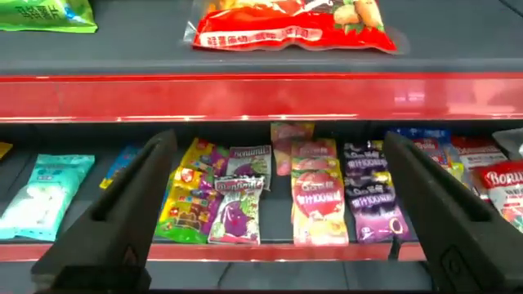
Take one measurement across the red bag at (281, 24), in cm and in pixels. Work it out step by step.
Physical size ~ 17.0 cm
Endpoints: (199, 23), (383, 26)
Apparent size = sqrt((383 - 199)**2 + (26 - 23)**2) = 184 px
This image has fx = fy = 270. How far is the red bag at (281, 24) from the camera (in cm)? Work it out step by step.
Distance = focal length * physical size / apparent size = 270 * 17.0 / 184 = 24.9 cm
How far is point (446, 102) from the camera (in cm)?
27.8
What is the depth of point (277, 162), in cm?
65.2
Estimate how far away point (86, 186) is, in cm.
60.7
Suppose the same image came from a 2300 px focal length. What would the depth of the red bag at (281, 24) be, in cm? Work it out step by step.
Distance = focal length * physical size / apparent size = 2300 * 17.0 / 184 = 212.5 cm
